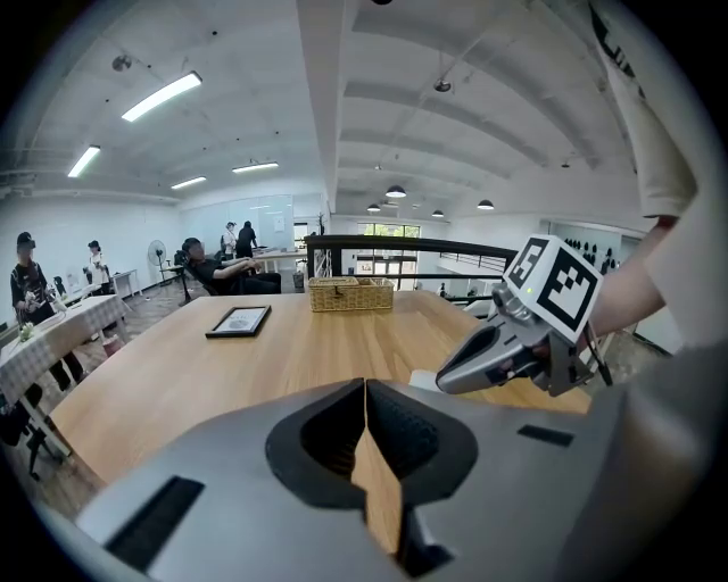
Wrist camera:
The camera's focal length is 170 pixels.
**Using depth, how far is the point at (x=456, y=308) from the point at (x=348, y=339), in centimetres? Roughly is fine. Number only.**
51

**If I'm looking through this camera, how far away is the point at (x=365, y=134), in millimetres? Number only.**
3530

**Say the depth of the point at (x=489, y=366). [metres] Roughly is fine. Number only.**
0.14

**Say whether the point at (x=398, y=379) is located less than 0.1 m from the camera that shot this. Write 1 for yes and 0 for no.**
0

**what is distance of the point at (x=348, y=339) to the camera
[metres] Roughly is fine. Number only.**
0.45

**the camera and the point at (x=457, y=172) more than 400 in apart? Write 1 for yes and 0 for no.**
0

